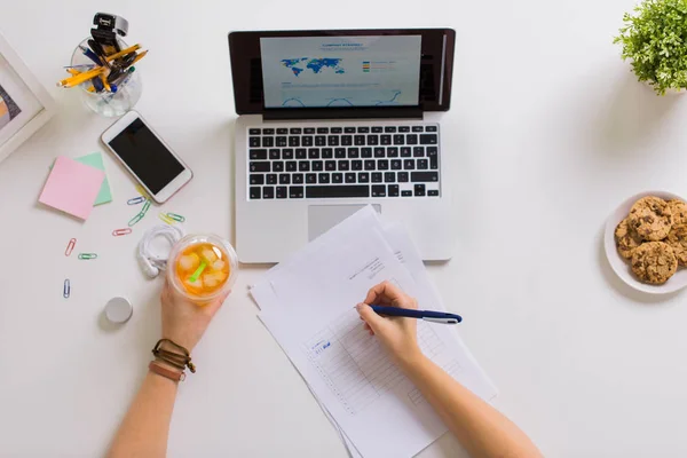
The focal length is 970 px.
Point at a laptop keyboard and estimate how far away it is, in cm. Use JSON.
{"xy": [342, 163], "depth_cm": 139.1}
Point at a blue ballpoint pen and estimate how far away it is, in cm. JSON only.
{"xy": [418, 314], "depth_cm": 130.1}
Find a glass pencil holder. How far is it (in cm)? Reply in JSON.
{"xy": [104, 96], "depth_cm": 137.4}
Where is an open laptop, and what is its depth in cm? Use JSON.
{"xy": [339, 134], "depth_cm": 139.8}
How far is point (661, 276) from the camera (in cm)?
134.5
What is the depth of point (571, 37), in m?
1.43
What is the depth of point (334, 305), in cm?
136.9
